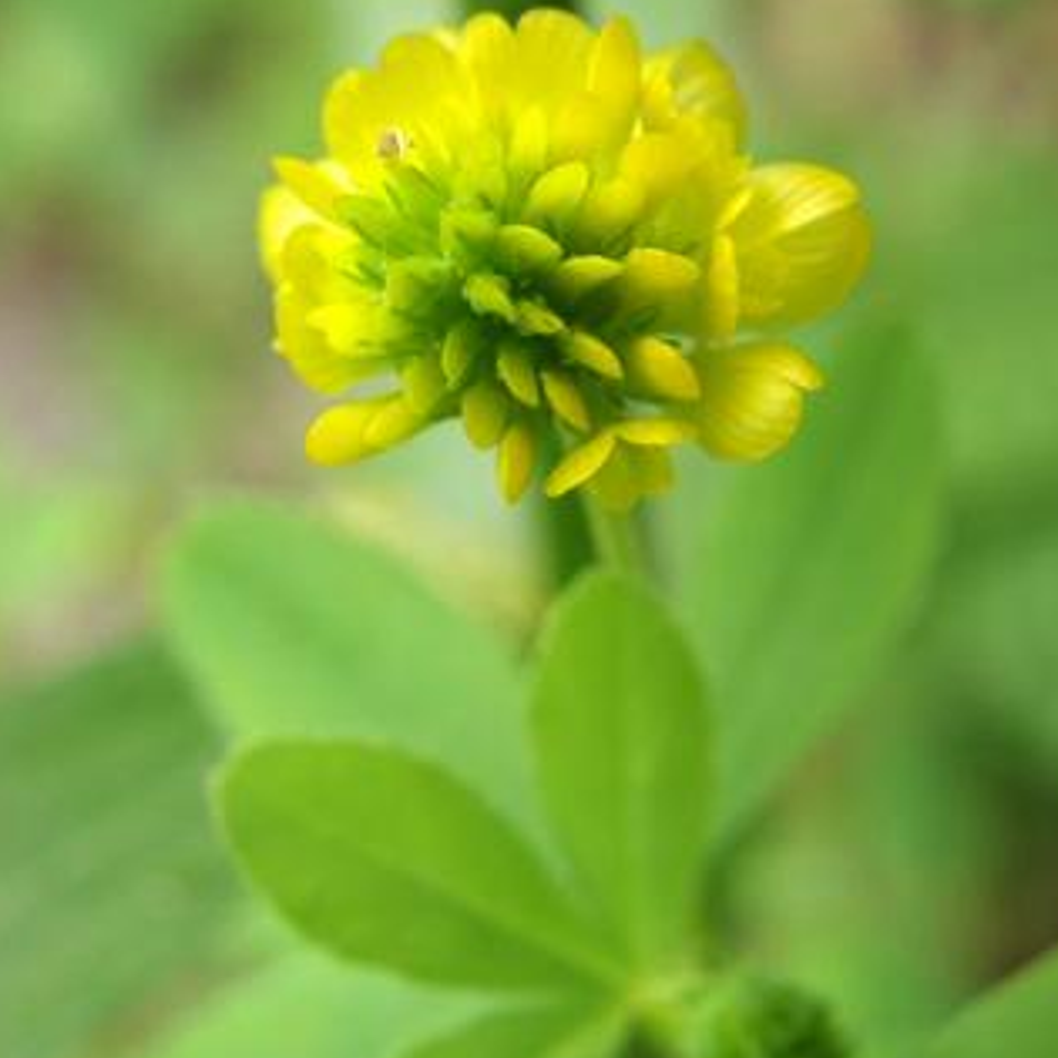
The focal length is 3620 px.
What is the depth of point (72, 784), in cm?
10.9
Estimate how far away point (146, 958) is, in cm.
10.6
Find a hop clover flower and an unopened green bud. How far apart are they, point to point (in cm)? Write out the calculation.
Hop clover flower: at (555, 253), depth: about 7.0 cm
Unopened green bud: at (764, 1056), depth: about 7.9 cm
Offset across the image: about 1.8 cm
Depth offset = 7.9 - 7.0 = 0.9 cm
Distance = sqrt(offset across the image^2 + depth offset^2) = sqrt(1.8^2 + 0.9^2) = 2.0 cm
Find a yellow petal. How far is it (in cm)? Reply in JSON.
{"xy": [797, 243], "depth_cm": 6.9}
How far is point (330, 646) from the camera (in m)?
0.092
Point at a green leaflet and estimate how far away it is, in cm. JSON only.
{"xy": [814, 565], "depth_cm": 9.1}
